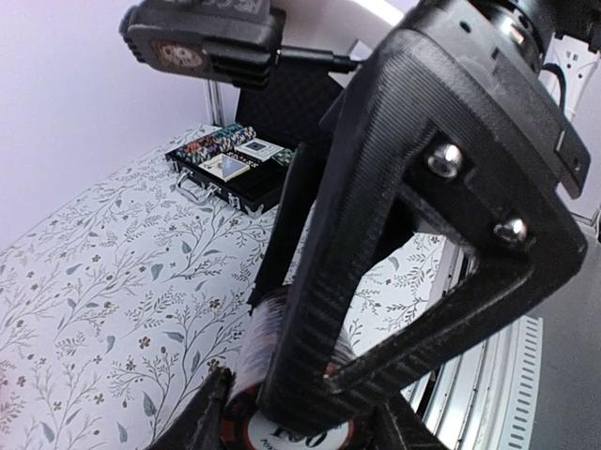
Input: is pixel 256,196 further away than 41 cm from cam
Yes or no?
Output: yes
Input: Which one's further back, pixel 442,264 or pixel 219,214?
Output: pixel 219,214
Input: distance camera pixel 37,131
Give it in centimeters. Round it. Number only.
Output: 47
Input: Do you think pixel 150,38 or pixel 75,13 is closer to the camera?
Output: pixel 150,38
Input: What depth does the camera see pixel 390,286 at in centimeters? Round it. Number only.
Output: 41
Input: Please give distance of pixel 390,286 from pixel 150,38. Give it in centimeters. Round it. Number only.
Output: 40
